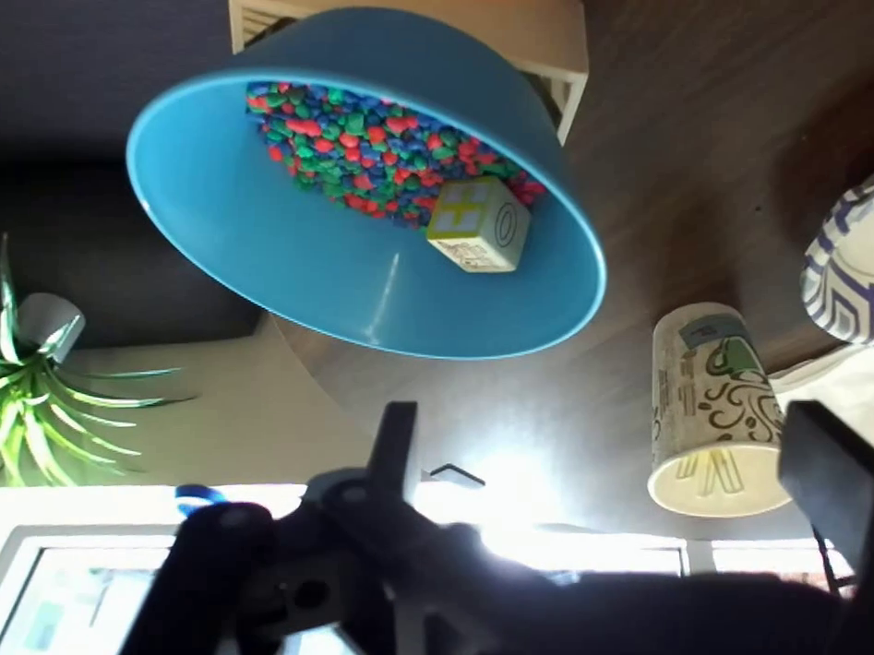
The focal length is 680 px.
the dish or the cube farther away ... dish
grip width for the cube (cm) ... 4.2
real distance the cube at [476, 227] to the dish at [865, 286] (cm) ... 26.1
